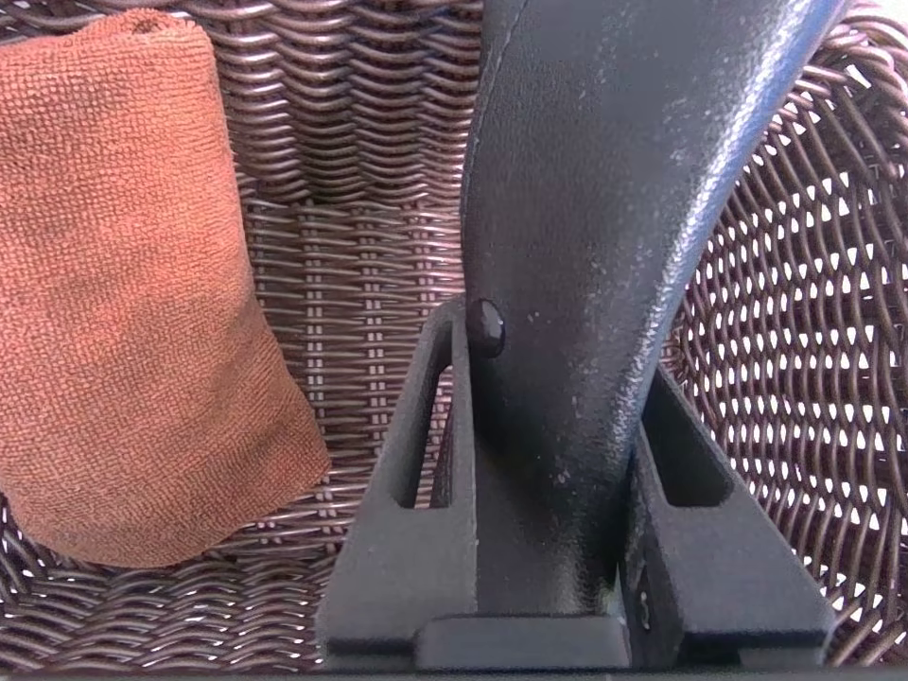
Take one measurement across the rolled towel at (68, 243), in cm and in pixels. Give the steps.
Real size ≈ 12.3 cm
Edges: (11, 44), (160, 565)
Size in the image = sqrt((160 - 11)^2 + (565 - 44)^2) = 542 px
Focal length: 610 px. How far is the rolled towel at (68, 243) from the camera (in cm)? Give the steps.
Distance = focal length * real size / size in the image = 610 * 12.3 / 542 = 13.8 cm
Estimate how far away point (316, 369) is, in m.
0.221
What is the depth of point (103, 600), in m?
0.178
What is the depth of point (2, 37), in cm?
14.7
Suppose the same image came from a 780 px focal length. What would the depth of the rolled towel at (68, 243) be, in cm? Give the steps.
Distance = focal length * real size / size in the image = 780 * 12.3 / 542 = 17.7 cm
